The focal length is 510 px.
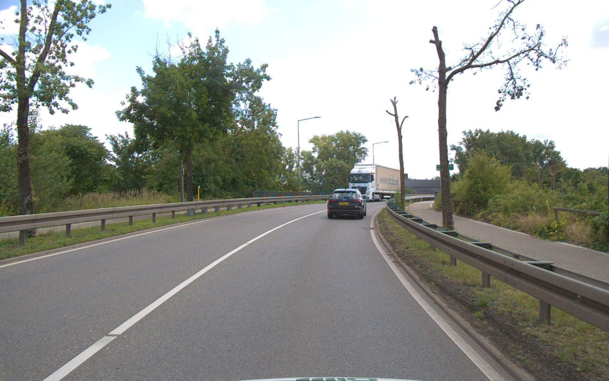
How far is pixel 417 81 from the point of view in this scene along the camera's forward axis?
42.3 feet

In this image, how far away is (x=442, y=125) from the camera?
12702 mm

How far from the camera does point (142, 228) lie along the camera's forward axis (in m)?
16.9

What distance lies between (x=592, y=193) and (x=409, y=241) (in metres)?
6.20

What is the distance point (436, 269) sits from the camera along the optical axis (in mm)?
9075

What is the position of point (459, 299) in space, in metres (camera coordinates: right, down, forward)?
(1.99, 1.41, 6.78)

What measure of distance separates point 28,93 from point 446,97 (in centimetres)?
1026

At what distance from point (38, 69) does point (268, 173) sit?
3367cm

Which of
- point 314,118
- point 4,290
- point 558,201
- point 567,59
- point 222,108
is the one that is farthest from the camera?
point 314,118

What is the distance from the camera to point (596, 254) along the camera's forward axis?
10.5m

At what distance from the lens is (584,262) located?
970cm

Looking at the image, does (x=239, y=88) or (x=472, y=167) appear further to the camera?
(x=239, y=88)

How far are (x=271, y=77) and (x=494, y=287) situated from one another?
1932 cm

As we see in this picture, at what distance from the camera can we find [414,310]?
6.65 meters

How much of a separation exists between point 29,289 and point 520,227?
13.9 meters

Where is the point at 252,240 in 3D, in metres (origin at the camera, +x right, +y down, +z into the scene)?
(-1.65, 1.47, 14.89)

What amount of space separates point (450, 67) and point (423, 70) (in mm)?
881

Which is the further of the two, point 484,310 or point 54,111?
point 54,111

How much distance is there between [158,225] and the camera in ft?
59.7

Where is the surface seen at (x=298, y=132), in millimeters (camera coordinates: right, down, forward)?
(-1200, -5730, 55924)

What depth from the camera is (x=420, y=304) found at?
23.0ft

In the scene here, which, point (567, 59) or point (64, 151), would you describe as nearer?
point (567, 59)

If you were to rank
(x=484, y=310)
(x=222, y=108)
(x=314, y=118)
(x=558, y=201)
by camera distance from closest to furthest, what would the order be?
(x=484, y=310), (x=558, y=201), (x=222, y=108), (x=314, y=118)
